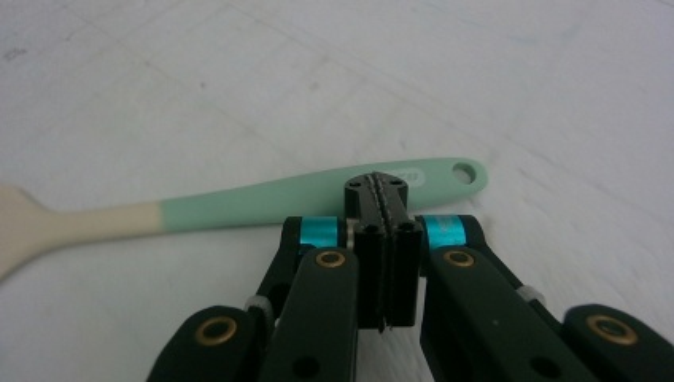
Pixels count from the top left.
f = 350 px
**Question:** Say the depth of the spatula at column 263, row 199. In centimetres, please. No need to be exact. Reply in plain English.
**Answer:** About 10 cm from the camera.

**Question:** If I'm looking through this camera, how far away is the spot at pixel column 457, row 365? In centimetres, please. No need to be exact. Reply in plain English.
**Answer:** Depth: 6 cm.

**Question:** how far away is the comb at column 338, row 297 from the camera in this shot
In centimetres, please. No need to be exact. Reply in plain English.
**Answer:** I don't see the comb anywhere in the frame.

